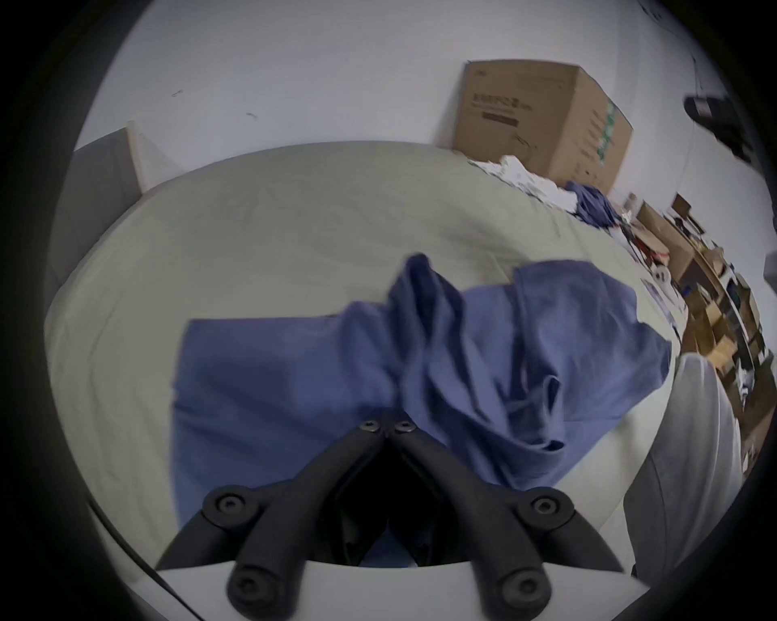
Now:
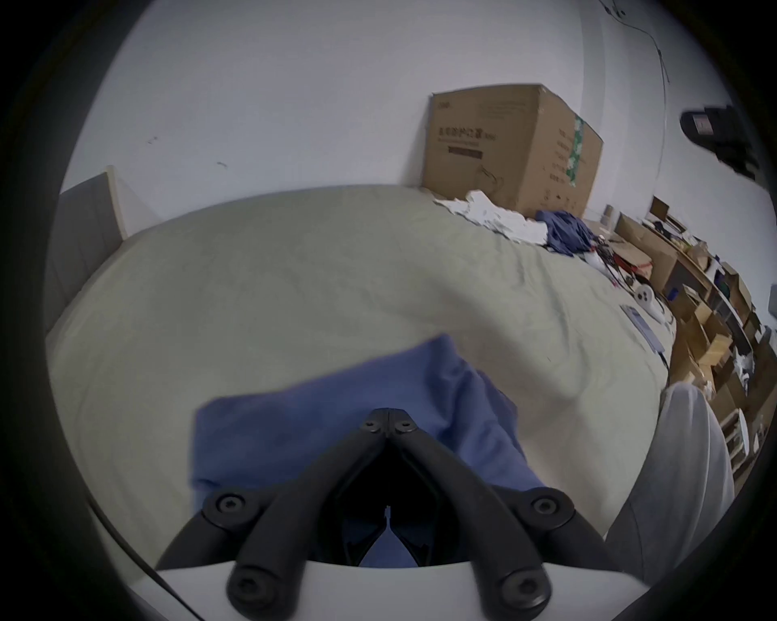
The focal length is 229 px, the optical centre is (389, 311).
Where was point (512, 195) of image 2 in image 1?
[545, 164]
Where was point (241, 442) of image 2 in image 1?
[323, 336]
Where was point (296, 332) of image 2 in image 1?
[366, 245]
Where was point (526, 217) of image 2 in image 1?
[558, 185]
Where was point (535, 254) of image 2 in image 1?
[566, 218]
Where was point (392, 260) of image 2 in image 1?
[443, 201]
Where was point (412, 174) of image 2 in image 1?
[445, 136]
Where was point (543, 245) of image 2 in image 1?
[572, 213]
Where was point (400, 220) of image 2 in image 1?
[441, 172]
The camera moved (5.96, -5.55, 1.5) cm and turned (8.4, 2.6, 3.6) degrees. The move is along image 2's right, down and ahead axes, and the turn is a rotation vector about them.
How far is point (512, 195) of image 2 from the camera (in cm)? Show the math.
In image 1: (545, 164)
Lens distortion: too large to triangulate
Depth ≈ 58.9 cm
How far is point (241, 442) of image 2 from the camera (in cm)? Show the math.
In image 1: (323, 336)
Lens distortion: too large to triangulate
Depth ≈ 12.7 cm
